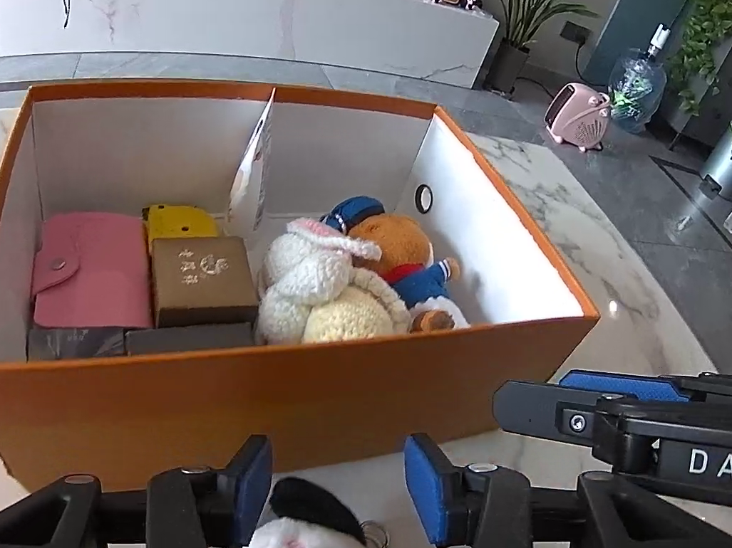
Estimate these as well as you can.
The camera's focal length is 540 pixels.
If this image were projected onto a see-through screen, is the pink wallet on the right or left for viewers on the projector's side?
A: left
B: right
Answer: A: left
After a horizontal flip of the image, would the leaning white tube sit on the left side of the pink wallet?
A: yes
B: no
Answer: A: yes
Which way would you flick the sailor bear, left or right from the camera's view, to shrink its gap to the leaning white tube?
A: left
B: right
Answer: A: left
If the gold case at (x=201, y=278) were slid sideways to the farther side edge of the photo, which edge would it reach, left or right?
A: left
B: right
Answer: B: right
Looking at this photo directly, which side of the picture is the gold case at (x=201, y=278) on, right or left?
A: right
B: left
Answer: B: left
